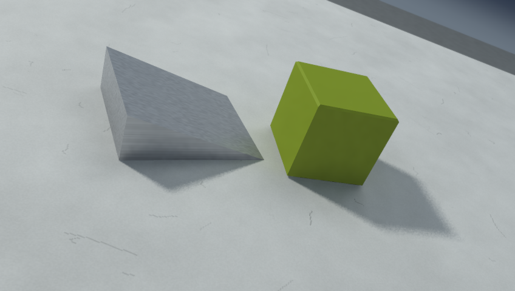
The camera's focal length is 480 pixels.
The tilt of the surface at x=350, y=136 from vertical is 0°.
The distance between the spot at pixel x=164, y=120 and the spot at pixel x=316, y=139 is 0.071 meters.
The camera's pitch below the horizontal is 33°.
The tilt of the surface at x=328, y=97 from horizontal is 0°.
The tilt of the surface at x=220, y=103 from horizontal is 18°.
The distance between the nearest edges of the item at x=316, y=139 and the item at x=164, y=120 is 0.010 meters.
